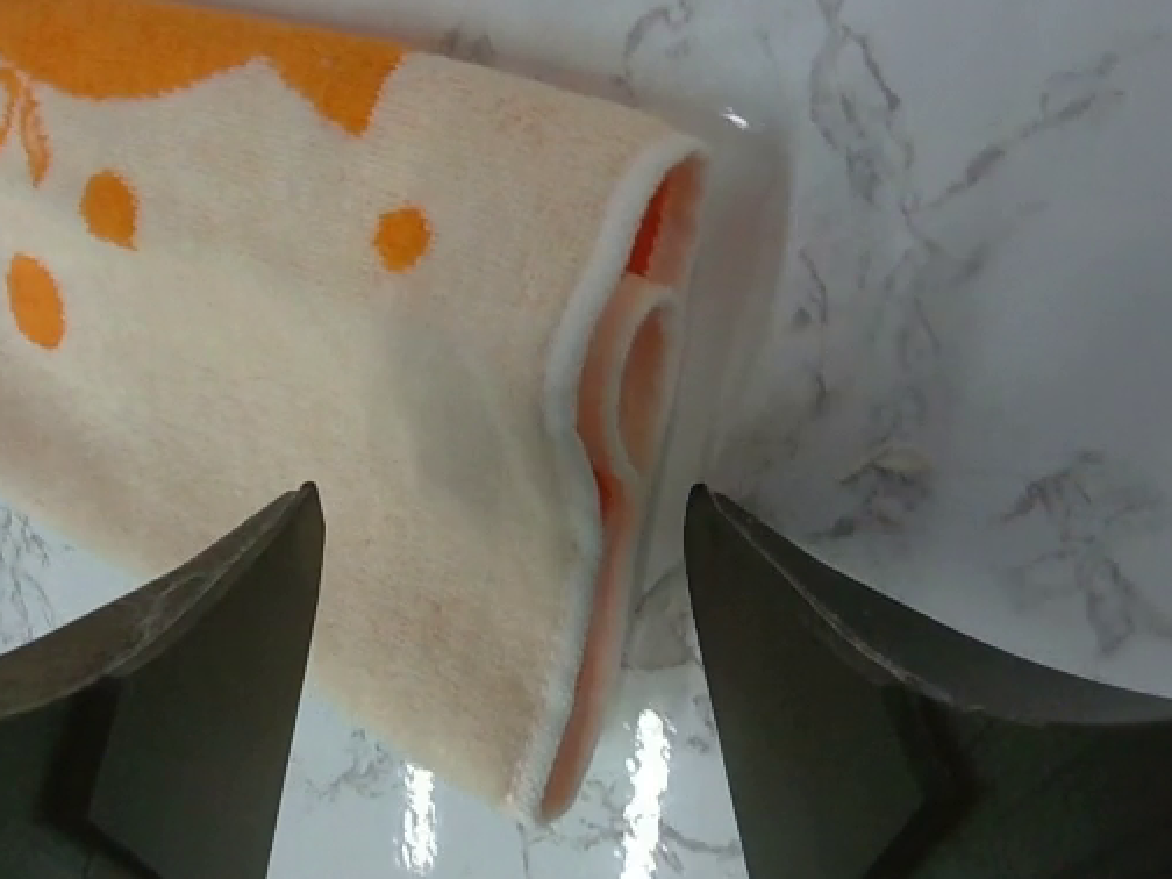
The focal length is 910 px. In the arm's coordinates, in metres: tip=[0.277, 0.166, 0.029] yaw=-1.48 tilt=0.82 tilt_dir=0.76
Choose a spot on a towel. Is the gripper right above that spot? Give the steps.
Towel: pixel (231, 259)
Going straight down, the gripper lands at: (505, 513)
Gap right in the image ≈ -0.058 m
Gap up in the image ≈ 0.039 m
Image right, in the arm's axes = (cos(yaw), sin(yaw)) = (cos(-1.48), sin(-1.48)) = (0.091, -0.996)
Image up, in the arm's axes = (-sin(yaw), cos(yaw)) = (0.996, 0.091)
Move = gap right · image right + gap up · image up = -0.058 · (0.091, -0.996) + 0.039 · (0.996, 0.091) = (0.034, 0.061) m
Goal = tip + move = (0.277, 0.166) + (0.034, 0.061) = (0.311, 0.227) m
Length of the move = √(0.034² + 0.061²) = 0.070 m
Lined up (within 0.02 m)? 0.070 ≥ 0.02, so no
